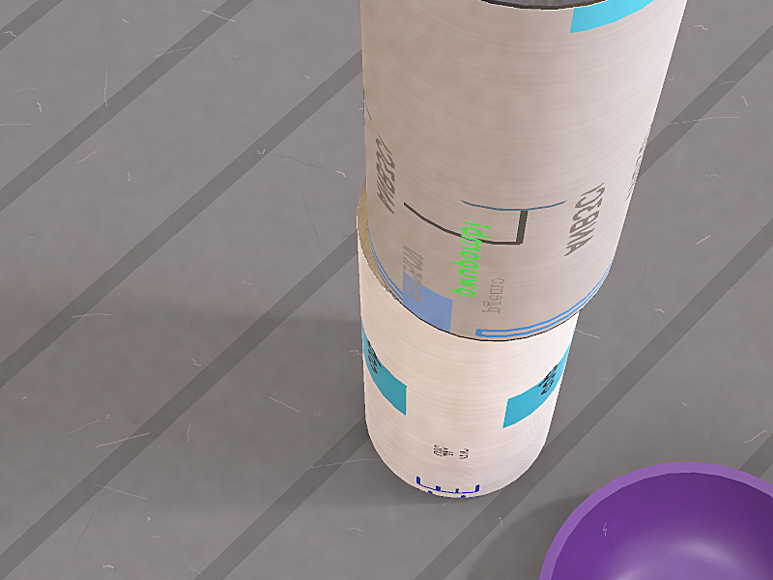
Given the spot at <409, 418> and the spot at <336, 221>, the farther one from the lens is the spot at <336, 221>.
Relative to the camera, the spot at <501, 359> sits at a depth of 15.0 inches.
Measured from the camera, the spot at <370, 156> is 12.6 inches away.
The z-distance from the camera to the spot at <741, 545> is 18.4 inches.
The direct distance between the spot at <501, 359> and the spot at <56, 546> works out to 6.4 inches.
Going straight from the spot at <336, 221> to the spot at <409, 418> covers 4.2 inches.
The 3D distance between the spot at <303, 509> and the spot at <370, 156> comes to 7.3 inches.
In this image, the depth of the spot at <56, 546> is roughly 18.8 inches.
